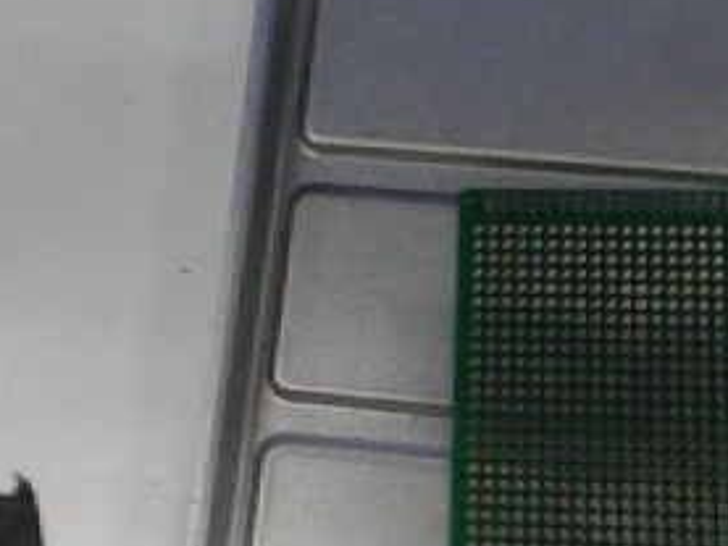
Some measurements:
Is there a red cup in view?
No, there isn't.

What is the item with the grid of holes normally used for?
It is normally used for mounting and soldering electronic components to build circuits.

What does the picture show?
A green perforated board lies on a grey surface with raised edges and recessed panels, beside a plain pale area with a dark object at the lower left corner.

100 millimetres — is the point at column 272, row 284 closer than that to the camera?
nope

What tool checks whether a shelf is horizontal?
A spirit level.

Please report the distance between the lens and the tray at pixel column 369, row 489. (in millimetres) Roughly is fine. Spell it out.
two hundred twenty-two millimetres

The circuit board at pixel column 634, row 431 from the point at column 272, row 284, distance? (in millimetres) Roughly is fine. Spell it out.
sixty-eight millimetres

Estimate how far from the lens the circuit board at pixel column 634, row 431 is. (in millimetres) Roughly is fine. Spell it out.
two hundred seventeen millimetres

